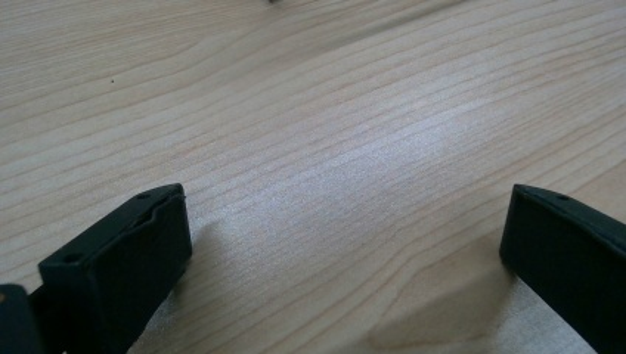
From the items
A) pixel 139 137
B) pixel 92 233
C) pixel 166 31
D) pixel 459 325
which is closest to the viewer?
pixel 92 233

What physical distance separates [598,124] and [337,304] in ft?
0.39

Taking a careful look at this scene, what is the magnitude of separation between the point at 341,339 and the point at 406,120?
0.08 meters

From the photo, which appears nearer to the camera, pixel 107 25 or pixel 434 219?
pixel 434 219

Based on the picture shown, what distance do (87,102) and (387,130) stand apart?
115 millimetres

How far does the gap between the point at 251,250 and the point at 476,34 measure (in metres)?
0.13

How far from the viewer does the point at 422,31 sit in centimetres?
14.0

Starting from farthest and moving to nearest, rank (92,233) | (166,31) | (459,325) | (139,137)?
1. (166,31)
2. (139,137)
3. (459,325)
4. (92,233)

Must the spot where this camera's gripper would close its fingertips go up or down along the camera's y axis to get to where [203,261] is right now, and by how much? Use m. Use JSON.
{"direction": "down", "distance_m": 0.018}

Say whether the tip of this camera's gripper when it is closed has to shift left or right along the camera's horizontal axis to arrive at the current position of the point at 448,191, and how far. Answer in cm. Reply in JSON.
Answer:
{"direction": "right", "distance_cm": 3.5}

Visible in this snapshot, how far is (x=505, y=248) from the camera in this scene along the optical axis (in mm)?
94

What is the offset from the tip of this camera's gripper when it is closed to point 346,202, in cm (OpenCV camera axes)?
(0.1, 0.1, -0.8)

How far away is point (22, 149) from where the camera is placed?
0.11m

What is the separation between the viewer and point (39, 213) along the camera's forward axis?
4.08 inches

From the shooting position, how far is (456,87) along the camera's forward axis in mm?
126

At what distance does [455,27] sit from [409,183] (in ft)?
0.27

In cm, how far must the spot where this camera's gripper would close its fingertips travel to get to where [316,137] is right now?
2.3

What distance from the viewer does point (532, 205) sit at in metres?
0.07

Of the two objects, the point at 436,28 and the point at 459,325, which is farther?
the point at 436,28

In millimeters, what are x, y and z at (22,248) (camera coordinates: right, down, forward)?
(-90, 22, 99)

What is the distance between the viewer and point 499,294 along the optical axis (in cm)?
9.2

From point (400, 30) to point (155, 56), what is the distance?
0.11 metres

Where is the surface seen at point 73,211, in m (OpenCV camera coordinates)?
(-0.079, 0.011, 0.104)

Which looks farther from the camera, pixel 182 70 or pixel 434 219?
pixel 182 70

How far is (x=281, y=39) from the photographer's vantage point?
138 mm

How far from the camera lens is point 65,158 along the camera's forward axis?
0.11 m

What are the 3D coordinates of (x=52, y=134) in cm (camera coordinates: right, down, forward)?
(-9.6, -1.6, 11.7)
